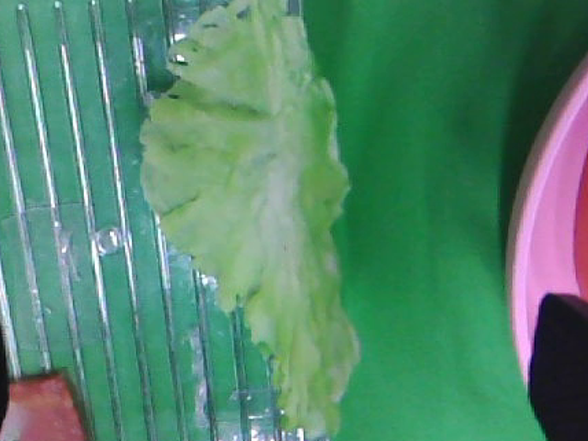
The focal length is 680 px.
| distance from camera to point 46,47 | 20.2 cm |
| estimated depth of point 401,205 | 21.7 cm |
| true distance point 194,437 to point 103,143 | 10.8 cm |
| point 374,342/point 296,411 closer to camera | point 296,411 |
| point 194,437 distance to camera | 24.4 cm |
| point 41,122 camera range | 20.9 cm |
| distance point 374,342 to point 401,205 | 4.9 cm |
